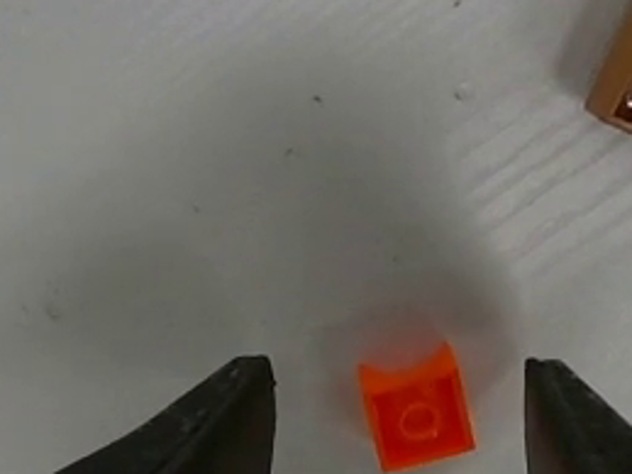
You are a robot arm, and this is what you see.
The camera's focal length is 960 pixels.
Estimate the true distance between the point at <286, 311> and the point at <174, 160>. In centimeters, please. 3.0 cm
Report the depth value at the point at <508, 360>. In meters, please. 0.158 m
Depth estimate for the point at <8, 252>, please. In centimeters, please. 15.0 cm
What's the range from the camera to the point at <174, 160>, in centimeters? 14.6 cm
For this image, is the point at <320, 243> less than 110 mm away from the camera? no
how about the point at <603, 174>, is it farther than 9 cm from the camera yes
